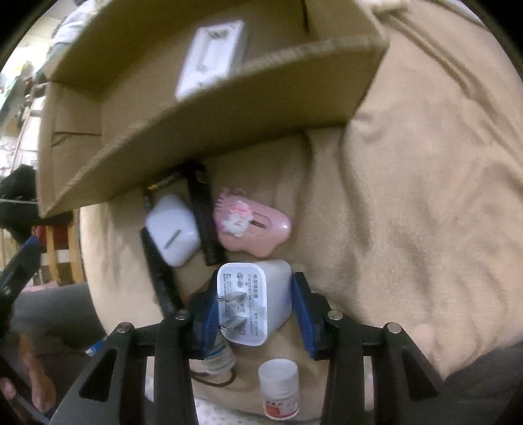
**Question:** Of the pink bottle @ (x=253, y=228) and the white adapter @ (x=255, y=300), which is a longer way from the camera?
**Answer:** The pink bottle.

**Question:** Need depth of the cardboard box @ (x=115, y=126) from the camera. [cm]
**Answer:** 18.3 centimeters.

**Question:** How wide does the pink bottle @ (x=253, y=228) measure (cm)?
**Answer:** 3.3 centimeters.

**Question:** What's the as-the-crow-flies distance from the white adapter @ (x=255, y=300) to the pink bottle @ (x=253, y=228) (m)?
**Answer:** 0.050 meters.

